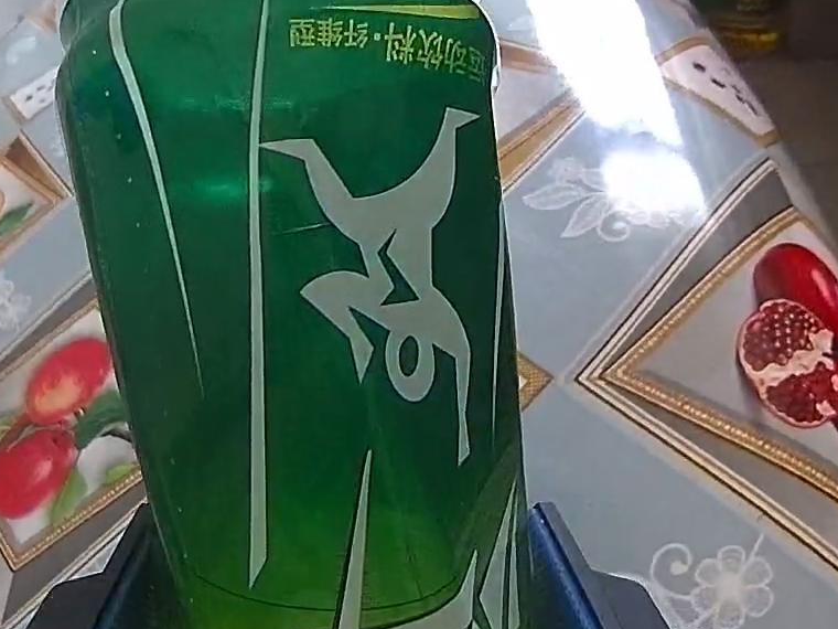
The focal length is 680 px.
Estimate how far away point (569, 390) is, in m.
0.201
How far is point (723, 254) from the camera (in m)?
0.203
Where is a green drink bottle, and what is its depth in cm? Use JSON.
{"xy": [277, 72], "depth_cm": 7.3}
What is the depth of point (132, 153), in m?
0.076
